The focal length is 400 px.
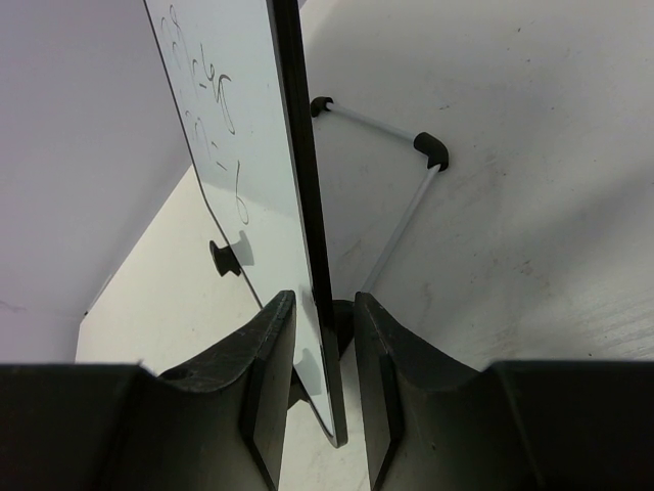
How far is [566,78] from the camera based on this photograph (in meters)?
0.174

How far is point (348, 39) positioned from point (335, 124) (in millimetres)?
77

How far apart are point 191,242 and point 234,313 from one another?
166 millimetres

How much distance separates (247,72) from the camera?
12.8 cm

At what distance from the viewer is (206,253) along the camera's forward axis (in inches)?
17.43

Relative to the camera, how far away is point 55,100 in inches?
18.62

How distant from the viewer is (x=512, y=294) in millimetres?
170

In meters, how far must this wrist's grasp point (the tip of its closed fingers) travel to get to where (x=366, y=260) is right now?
0.099

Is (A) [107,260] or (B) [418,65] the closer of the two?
(B) [418,65]

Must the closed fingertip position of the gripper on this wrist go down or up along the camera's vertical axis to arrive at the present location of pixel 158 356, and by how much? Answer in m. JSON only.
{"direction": "down", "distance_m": 0.116}

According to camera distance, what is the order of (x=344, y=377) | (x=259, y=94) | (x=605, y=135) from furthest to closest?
(x=344, y=377) → (x=605, y=135) → (x=259, y=94)

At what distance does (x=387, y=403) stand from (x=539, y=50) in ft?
0.633

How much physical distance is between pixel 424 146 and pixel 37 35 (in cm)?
42.8

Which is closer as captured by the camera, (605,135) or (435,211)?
(605,135)

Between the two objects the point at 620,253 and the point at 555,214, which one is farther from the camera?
the point at 555,214

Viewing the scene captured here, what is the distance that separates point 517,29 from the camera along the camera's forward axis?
0.199 meters

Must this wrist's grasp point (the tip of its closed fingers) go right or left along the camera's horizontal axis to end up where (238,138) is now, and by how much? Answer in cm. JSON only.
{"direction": "left", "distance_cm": 3.4}

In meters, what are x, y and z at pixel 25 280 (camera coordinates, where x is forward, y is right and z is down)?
(0.781, -0.589, 0.072)

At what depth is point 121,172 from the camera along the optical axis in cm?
59.4

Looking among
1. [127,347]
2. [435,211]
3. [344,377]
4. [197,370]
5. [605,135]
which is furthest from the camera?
[127,347]

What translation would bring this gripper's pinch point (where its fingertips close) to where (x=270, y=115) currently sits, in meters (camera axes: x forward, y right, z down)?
(-0.027, -0.014, -0.058)

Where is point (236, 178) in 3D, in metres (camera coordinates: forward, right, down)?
(0.204, -0.045, -0.033)

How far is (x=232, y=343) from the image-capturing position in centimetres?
9.4

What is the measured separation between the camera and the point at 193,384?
6.6cm

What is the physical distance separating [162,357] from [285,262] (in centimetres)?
37.3

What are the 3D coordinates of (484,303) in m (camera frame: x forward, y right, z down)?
(0.178, 0.071, 0.026)

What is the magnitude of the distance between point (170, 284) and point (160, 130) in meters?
0.211
